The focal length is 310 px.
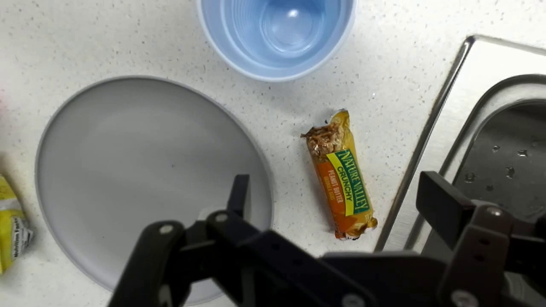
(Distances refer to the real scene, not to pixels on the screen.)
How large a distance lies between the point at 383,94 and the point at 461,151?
0.312 ft

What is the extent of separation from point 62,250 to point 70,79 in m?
0.196

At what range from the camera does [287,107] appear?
30.8 cm

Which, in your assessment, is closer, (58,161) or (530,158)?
(58,161)

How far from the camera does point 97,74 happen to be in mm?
321

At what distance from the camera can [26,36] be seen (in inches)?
12.53

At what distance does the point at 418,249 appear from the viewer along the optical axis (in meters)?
0.333

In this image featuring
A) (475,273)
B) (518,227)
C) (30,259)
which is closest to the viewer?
(475,273)

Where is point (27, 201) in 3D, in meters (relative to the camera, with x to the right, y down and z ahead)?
(-0.296, 0.062, 0.370)

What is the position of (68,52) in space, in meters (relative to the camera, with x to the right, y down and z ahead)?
(-0.212, -0.099, 0.318)

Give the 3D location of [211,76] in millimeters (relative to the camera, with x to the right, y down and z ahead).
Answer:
(-63, -73, 308)

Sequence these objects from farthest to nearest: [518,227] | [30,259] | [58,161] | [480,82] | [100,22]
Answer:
1. [30,259]
2. [58,161]
3. [100,22]
4. [480,82]
5. [518,227]

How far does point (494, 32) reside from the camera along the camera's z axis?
10.70 inches

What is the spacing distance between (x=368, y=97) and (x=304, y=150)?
3.16 inches

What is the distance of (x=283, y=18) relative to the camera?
0.939 ft

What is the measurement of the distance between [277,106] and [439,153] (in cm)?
16.5

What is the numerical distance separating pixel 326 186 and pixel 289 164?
0.047m

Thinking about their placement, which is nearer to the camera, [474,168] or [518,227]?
[518,227]

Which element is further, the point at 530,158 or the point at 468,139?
the point at 530,158

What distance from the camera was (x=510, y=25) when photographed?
0.269m

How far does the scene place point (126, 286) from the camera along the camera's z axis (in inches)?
3.14

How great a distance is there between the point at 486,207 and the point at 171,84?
0.273 meters

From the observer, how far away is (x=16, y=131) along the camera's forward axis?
348 mm
